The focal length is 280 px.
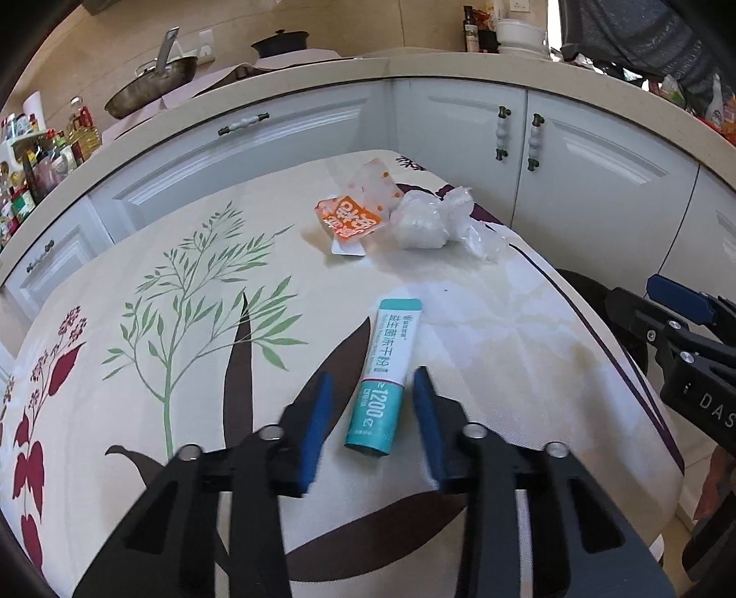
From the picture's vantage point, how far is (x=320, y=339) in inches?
5.96

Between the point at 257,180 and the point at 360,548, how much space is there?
1.417 ft

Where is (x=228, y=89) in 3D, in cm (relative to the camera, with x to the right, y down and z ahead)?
(-29.8, -45.8, 39.7)

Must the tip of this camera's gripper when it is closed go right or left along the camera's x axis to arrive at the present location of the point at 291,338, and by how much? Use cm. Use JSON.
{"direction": "left", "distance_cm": 4.5}

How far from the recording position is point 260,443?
0.07 metres

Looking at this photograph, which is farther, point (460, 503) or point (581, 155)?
point (581, 155)

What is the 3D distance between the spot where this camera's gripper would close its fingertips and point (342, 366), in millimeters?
18

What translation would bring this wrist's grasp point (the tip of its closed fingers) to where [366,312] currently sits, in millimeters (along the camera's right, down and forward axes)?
(-3, -33, 31)

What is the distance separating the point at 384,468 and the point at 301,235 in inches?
7.47

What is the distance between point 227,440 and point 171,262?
21.6cm

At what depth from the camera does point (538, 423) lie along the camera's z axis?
4.10 inches

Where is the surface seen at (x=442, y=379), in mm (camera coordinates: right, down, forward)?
(33, 33, 127)

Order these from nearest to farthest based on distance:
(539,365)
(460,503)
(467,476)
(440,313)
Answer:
(467,476) → (460,503) → (539,365) → (440,313)

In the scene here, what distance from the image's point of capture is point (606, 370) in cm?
11.3

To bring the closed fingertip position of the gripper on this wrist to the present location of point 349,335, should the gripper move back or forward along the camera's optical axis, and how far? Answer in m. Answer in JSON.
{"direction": "forward", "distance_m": 0.021}

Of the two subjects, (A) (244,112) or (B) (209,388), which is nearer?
(B) (209,388)

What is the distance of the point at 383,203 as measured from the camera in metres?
0.20

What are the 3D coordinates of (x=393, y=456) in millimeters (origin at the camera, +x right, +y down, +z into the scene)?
(9, 61, 105)

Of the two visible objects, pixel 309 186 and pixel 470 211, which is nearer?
pixel 470 211

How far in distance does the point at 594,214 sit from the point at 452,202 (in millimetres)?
432

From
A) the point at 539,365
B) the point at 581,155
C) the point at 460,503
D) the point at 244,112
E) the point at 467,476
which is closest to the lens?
the point at 467,476

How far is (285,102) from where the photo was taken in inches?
19.60

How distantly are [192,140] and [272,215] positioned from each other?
0.42 m

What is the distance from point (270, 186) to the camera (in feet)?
1.08

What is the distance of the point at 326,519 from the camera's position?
3.46 inches

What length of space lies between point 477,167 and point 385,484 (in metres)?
0.66

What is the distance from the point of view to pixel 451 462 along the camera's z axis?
0.224ft
